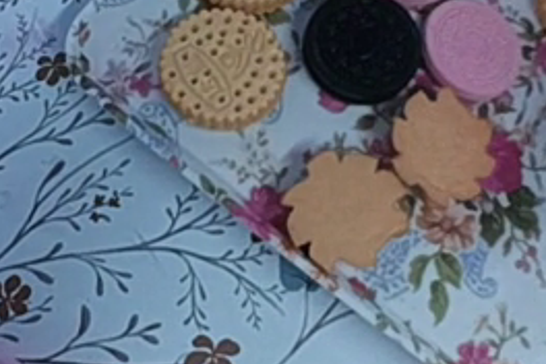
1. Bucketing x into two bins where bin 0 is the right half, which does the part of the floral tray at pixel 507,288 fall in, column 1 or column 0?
column 0
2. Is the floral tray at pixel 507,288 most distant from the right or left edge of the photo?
left
